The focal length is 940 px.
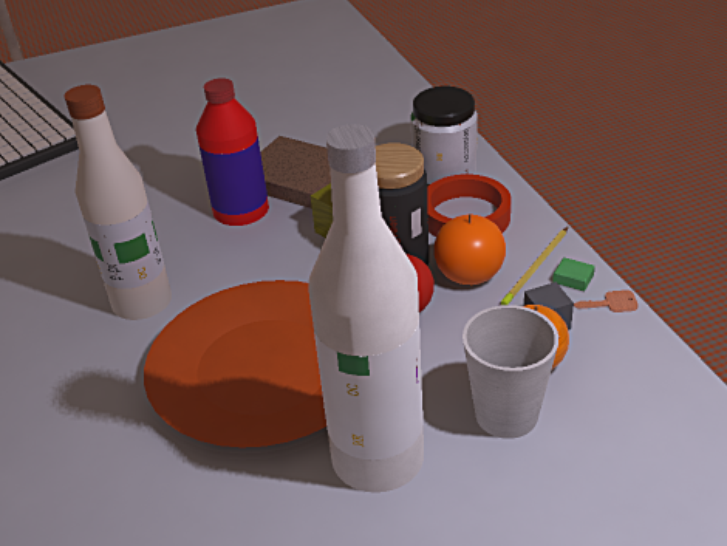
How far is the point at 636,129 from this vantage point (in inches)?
91.93

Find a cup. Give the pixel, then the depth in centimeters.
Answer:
(509, 347), 78.0 centimeters

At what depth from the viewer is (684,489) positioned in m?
0.72

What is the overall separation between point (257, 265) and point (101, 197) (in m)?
0.20

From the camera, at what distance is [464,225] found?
0.89 metres

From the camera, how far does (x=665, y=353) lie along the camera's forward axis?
834mm

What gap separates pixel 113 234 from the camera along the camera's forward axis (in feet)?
2.79

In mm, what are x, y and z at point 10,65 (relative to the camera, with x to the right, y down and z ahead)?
(-515, -302, 1376)

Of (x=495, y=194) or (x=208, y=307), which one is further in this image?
(x=495, y=194)

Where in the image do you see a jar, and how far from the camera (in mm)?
[444,132], 1009 mm

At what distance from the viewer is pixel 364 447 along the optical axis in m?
0.70

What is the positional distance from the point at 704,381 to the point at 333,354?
0.35 metres

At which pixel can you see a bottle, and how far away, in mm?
[116,212], 839 mm

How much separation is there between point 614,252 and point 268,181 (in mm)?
1108

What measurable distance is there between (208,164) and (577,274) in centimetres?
39.8

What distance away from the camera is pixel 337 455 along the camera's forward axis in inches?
28.75

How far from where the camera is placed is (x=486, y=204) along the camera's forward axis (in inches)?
40.49

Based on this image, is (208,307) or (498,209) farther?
(498,209)

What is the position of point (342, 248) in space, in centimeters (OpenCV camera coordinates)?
(-1.4, -1.6, 61.0)

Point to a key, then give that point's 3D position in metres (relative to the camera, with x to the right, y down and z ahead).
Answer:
[613, 302], at (0.237, 0.028, 0.886)
